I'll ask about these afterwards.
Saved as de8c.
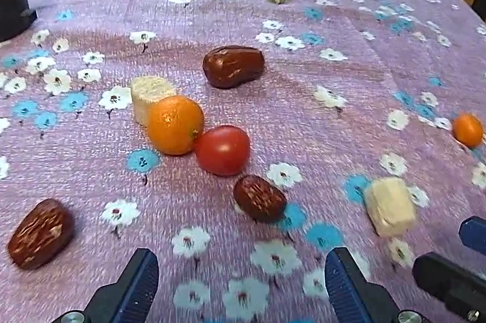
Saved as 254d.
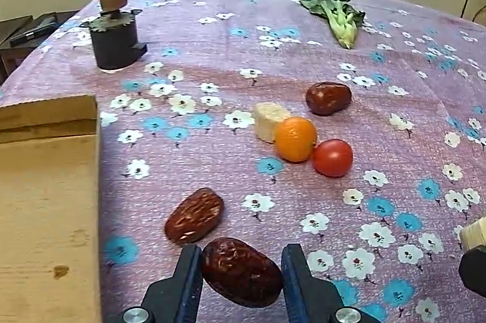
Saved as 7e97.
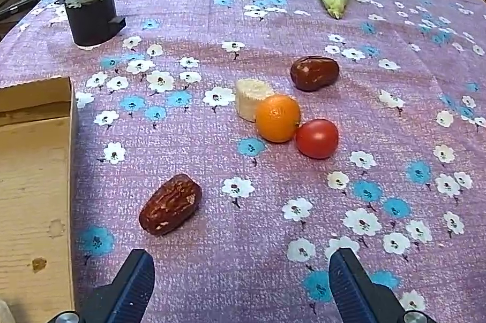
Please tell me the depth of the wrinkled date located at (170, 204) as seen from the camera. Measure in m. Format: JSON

{"answer_m": 0.196}

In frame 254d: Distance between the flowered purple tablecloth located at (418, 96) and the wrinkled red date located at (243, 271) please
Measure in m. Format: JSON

{"answer_m": 0.342}

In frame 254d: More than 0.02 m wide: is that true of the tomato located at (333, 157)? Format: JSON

{"answer": true}

